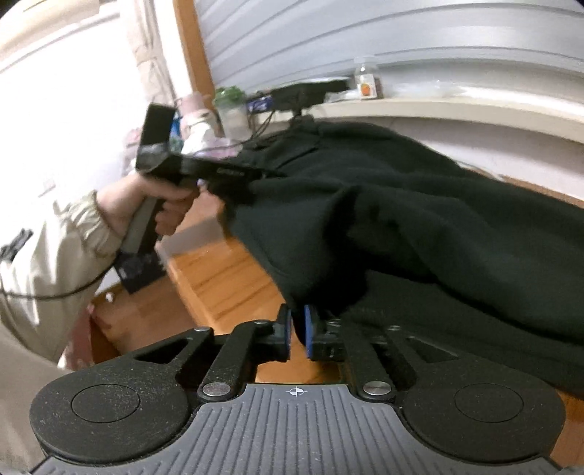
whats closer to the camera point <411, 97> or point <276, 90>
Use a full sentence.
Between point <411, 97> and point <276, 90>, the one that comes first in depth is point <411, 97>.
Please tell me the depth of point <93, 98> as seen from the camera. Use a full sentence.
The picture puts point <93, 98> at a depth of 1.146 meters.
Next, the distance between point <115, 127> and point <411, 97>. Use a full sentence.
Measured in 3D, the distance from point <115, 127> to point <411, 97> is 1.697 meters.
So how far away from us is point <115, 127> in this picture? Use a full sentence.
From the look of it, point <115, 127> is 1.328 meters from the camera.
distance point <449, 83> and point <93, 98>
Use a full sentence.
Measured in 3D, the distance from point <449, 83> to point <93, 98> is 1.822 meters.
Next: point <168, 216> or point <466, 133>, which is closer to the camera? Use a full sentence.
Of point <168, 216> and point <466, 133>, nearest the camera position is point <168, 216>.
